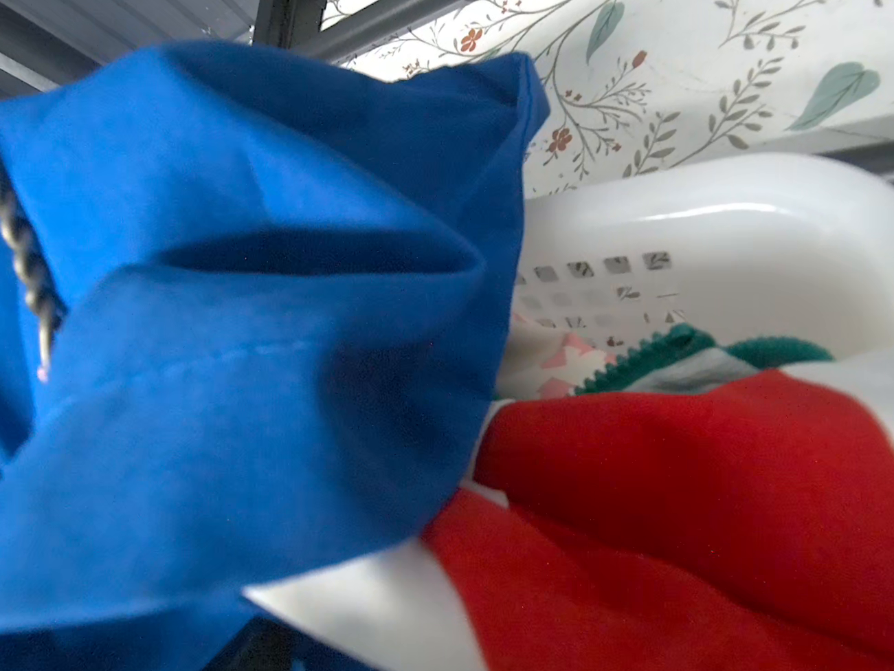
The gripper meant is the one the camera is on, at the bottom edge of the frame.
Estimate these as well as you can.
How far do I need to slide sideways to line up with the white basket at (761, 243)?
A. 6.9 centimeters right
B. 6.9 centimeters left
Answer: A. 6.9 centimeters right
Need the vertical delta between the gripper's pointing axis and the white basket at (761, 243) in end-effector coordinates.
A. 6.4 centimeters down
B. 6.4 centimeters up
Answer: B. 6.4 centimeters up
How far should the end effector advance along its axis to be level with the white basket at (761, 243)?
A. 16.6 centimeters
B. 30.5 centimeters
C. 4.9 centimeters
D. 9.0 centimeters
Answer: C. 4.9 centimeters
